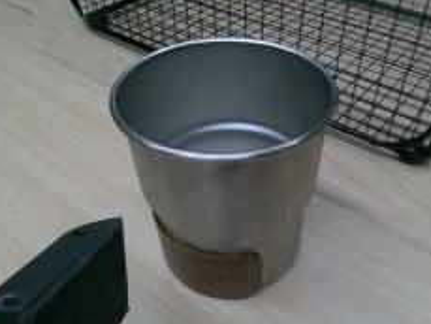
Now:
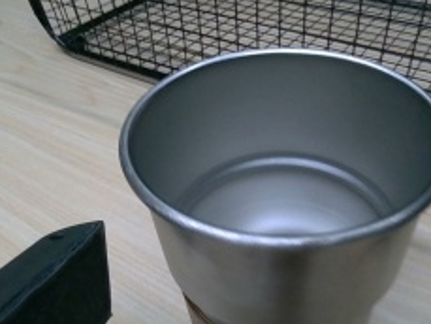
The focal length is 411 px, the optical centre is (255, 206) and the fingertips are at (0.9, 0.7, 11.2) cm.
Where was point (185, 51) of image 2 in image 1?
[188, 36]
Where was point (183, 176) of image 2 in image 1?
[162, 128]
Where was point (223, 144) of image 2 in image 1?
[194, 108]
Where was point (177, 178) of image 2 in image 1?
[157, 128]
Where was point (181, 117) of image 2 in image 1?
[160, 84]
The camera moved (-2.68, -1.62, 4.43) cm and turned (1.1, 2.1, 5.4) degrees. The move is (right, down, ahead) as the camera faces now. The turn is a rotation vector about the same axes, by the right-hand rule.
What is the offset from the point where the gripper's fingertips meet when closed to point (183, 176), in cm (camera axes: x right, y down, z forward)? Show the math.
Same point in image 1: (162, 128)
Lens distortion: small
Without the rotation = (162, 128) rotated by (-1.1, -2.1, -5.4) degrees = (140, 145)
Shift in x = 140 - 183 = -43 px
Pixels from centre = 140 - 255 = -115 px
Depth = (focal length × move right - pixels from centre × move ahead) / shift = (411 × (-2.68) - (-115) × 4.43) / (-43) = (-1101.48 - (-509.45)) / (-43) = -592.03 / (-43) = 13.8 cm
Right of the camera = (x - centre x) × depth / focal length = (183 - 255) × 13.8 / 411 = -2.4 cm
Down from the camera = (y - centre y) × depth / focal length = (176 - 206) × 13.8 / 411 = -1.0 cm
Offset = (right, down, depth) - fingertips = (-2.4, -1.0, 13.8) - (0.9, 0.7, 11.2) = (-3.3, -1.7, 2.6) cm
Between the fingers? no
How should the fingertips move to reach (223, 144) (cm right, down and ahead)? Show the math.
Same point in image 1: (194, 108)
Lens distortion: small
Without the rotation = (194, 108) rotated by (-1.1, -2.1, -5.4) degrees = (170, 123)
Shift in x = 170 - 223 = -53 px
Pixels from centre = 170 - 255 = -85 px
Depth = (focal length × move right - pixels from centre × move ahead) / shift = (411 × (-2.68) - (-85) × 4.43) / (-53) = (-1101.48 - (-376.55)) / (-53) = -724.93 / (-53) = 13.7 cm
Right of the camera = (x - centre x) × depth / focal length = (223 - 255) × 13.7 / 411 = -1.1 cm
Down from the camera = (y - centre y) × depth / focal length = (144 - 206) × 13.7 / 411 = -2.1 cm
Offset = (right, down, depth) - fingertips = (-1.1, -2.1, 13.7) - (0.9, 0.7, 11.2) = (-2.0, -2.8, 2.5) cm
Between the fingers? no
